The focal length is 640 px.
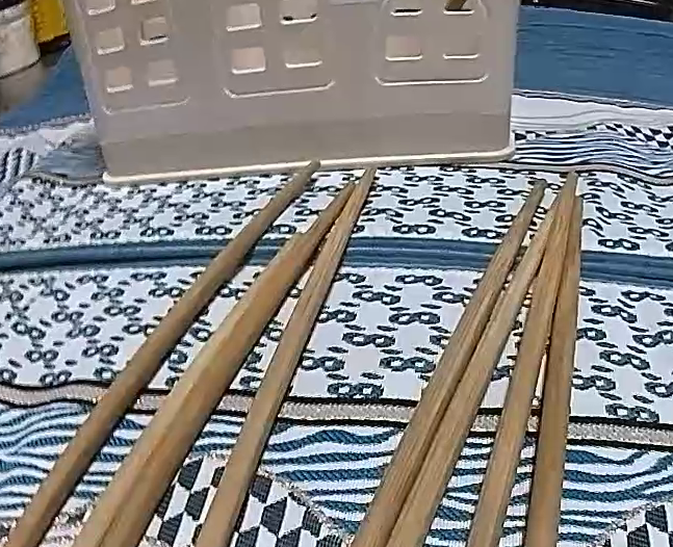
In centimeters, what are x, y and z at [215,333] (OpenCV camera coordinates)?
(-3.7, 1.7, 19.3)

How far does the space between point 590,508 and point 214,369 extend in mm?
109

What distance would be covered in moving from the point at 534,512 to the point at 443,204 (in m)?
0.136

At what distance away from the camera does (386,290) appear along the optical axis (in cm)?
20.8

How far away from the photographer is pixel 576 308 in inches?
7.52

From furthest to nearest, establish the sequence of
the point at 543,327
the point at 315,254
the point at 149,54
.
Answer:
1. the point at 149,54
2. the point at 315,254
3. the point at 543,327

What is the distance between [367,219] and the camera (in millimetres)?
238

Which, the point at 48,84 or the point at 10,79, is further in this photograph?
the point at 10,79

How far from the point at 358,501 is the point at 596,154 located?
203mm

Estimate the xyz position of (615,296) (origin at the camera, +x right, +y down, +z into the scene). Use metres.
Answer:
(0.090, 0.005, 0.196)

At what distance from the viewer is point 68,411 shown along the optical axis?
7.13 inches

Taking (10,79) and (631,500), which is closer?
(631,500)

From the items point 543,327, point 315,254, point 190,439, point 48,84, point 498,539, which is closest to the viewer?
point 498,539

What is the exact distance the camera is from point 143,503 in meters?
0.148

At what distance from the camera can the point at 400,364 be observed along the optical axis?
0.179 meters

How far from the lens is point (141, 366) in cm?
18.9

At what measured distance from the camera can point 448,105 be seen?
0.262 meters

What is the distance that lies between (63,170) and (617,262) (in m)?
0.275

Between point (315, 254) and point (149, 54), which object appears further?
point (149, 54)

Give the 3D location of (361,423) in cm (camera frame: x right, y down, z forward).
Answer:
(0.6, 3.9, 16.3)

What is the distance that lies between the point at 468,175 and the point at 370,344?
0.108 m

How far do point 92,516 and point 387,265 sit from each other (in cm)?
12.5

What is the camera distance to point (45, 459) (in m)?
0.167
